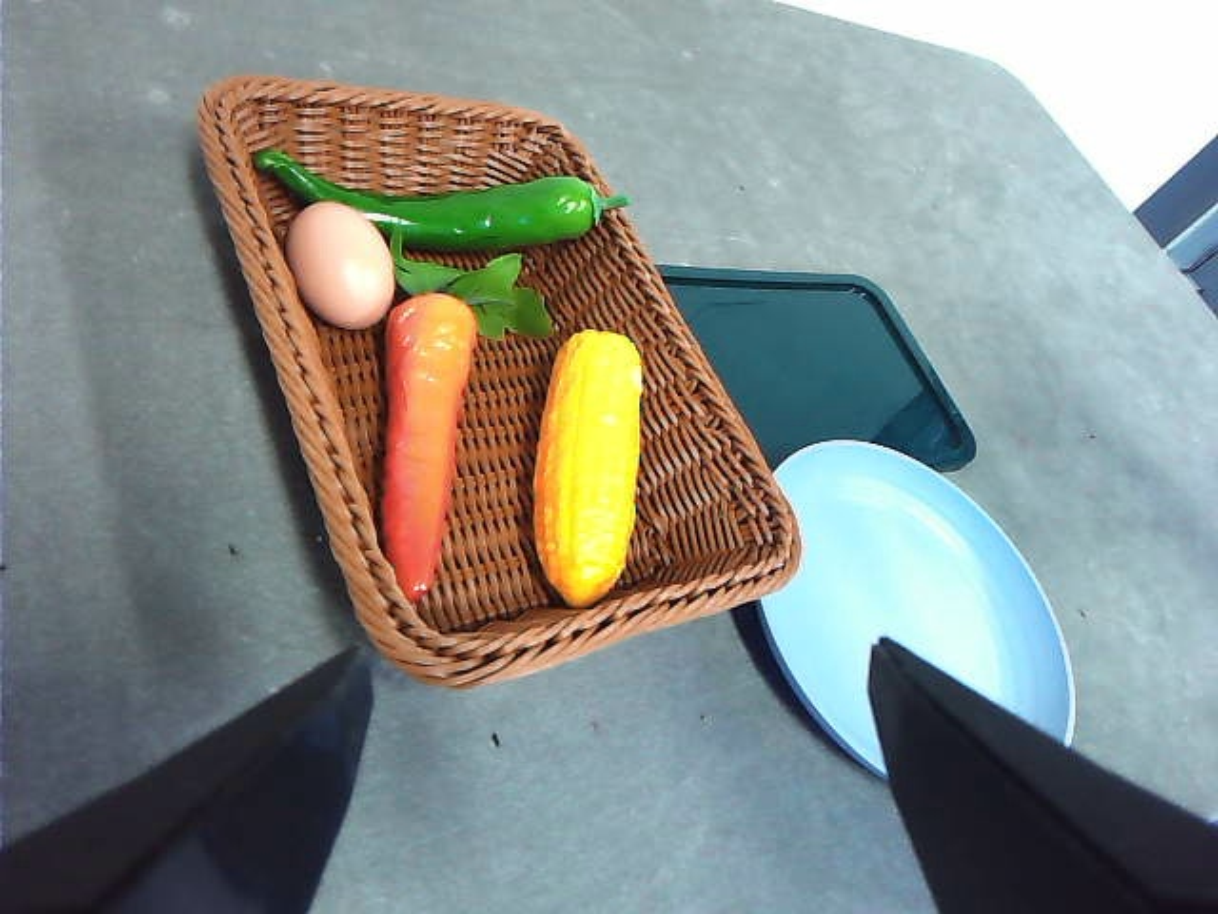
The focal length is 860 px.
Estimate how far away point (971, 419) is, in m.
0.617
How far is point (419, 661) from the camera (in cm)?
27.7
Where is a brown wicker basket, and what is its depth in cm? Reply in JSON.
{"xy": [746, 564], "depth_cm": 36.3}
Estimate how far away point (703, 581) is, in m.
0.346
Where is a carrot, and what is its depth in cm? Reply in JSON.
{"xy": [423, 429], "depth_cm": 35.2}
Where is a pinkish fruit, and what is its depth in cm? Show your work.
Position in the image: (339, 263)
Edges: (318, 202), (365, 329)
Size in the image = √((365 − 318)² + (329 − 202)²) = 135 px
Real size ≈ 5.8 cm
Depth = focal length × real size ÷ size in the image = 860 × 5.8 ÷ 135 = 36.9 cm
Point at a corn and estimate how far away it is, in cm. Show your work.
Position in the image: (587, 463)
Edges: (536, 464), (639, 472)
Size in the image = √((639 − 536)² + (472 − 464)²) = 103 px
Real size ≈ 4.5 cm
Depth = focal length × real size ÷ size in the image = 860 × 4.5 ÷ 103 = 37.6 cm
